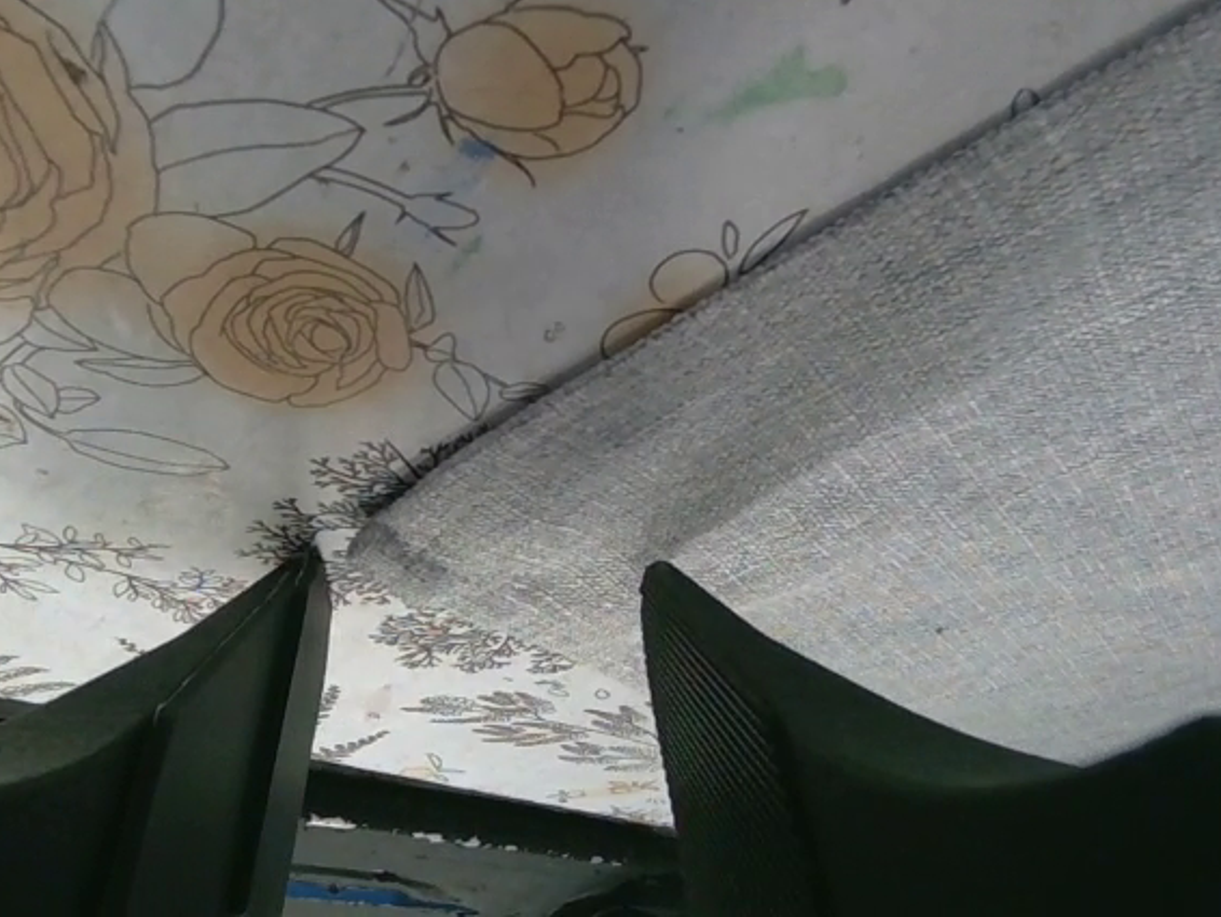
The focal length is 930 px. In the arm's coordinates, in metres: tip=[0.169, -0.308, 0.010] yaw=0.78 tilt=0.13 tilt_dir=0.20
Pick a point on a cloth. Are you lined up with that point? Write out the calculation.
Cloth: pixel (999, 447)
Spot straight below the gripper: (467, 525)
Error right in the picture ≈ 0.082 m
Error up in the picture ≈ 0.015 m
Picture right, in the arm's axes = (cos(yaw), sin(yaw)) = (cos(0.78), sin(0.78)) = (0.711, 0.703)
Picture up, in the arm's axes = (-sin(yaw), cos(yaw)) = (-0.703, 0.711)
Move = error right * picture right + error up * picture up = 0.082 * (0.711, 0.703) + 0.015 * (-0.703, 0.711) = (0.048, 0.068) m
Goal = tip + move = (0.169, -0.308) + (0.048, 0.068) = (0.217, -0.240) m
Length of the move = sqrt(0.048^2 + 0.068^2) = 0.083 m
Lined up (within 0.02 m)? 0.083 >= 0.02, so no
